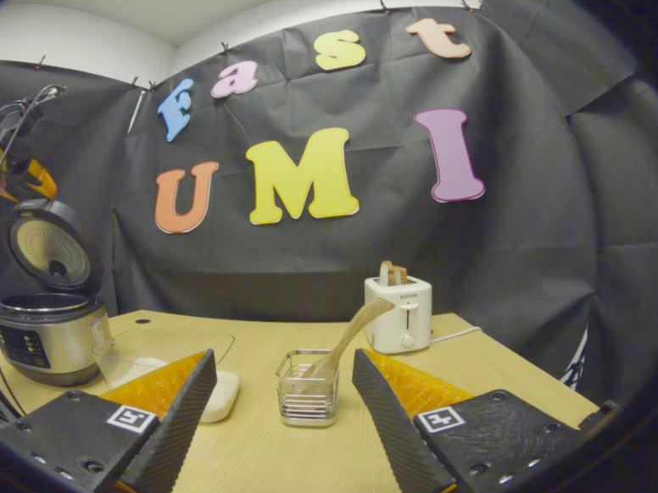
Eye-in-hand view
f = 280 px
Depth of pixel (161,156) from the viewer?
About 105.0 cm.
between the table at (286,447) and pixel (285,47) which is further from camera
Pixel (285,47) lies farther out.
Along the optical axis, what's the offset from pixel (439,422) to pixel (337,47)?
Pixel (337,47) is 74.4 cm farther back.
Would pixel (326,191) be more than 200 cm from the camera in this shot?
Nope
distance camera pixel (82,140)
Roughly 84.0 cm.
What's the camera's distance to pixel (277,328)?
Roughly 80.9 cm from the viewpoint.
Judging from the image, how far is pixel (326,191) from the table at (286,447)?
I'd say 73.1 cm.
